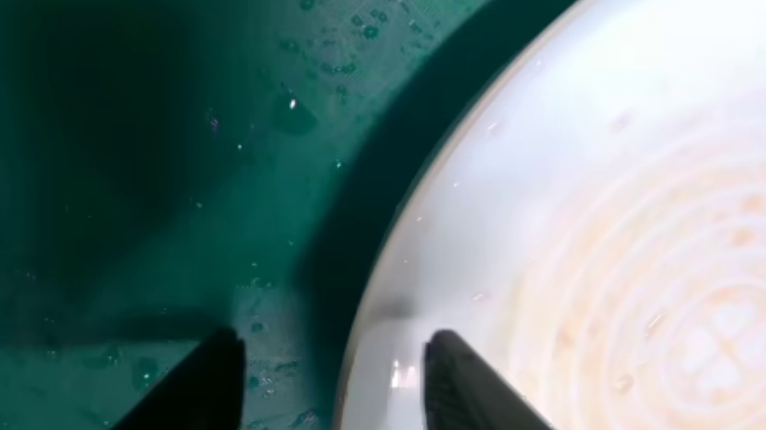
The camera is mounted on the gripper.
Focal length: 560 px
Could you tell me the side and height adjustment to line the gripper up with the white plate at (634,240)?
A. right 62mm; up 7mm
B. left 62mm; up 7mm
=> A. right 62mm; up 7mm
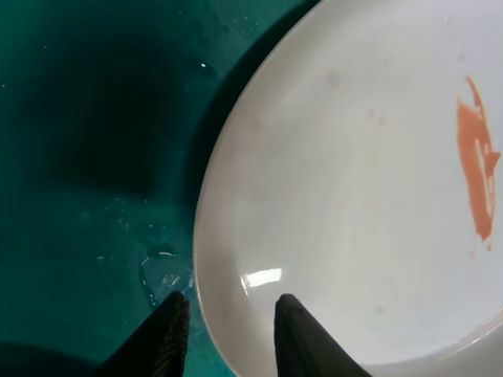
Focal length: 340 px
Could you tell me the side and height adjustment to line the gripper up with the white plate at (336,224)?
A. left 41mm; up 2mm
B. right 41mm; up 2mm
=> B. right 41mm; up 2mm
